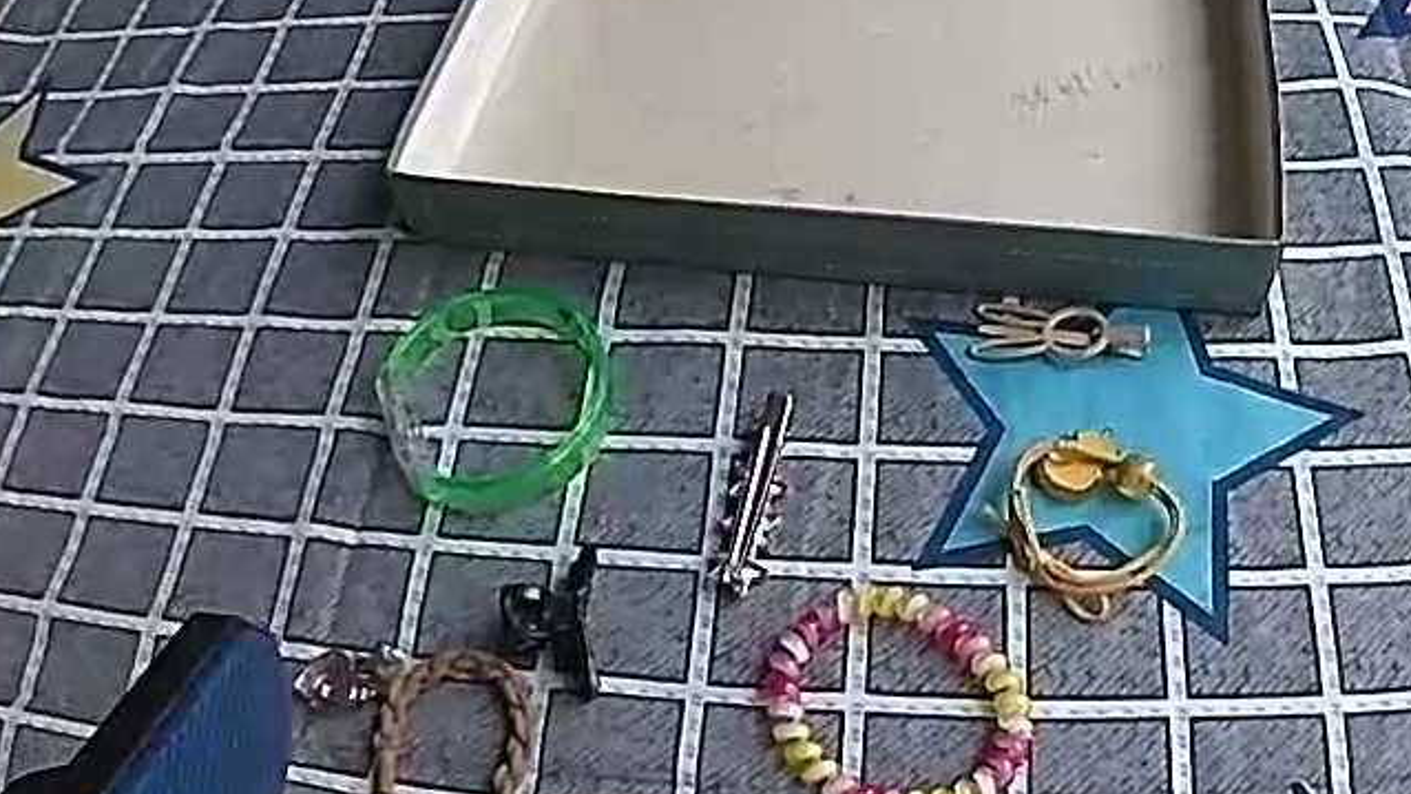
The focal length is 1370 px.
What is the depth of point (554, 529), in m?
0.382
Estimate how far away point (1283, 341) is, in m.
0.411
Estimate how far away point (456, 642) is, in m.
0.360
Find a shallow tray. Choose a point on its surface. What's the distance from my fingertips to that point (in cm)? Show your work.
Where the fingertips would meet: at (867, 616), depth ≈ 12.9 cm
Shallow tray: at (912, 63), depth ≈ 49.3 cm
Forward = object depth - fingertip depth = 49.3 - 12.9 = 36.4 cm
Right of the fingertips ≈ 1.9 cm
Down from the fingertips ≈ -10.1 cm
Straight-line distance = √(forward² + right² + down²) = √(36.4² + 1.9² + (-10.1)²) = 37.8 cm
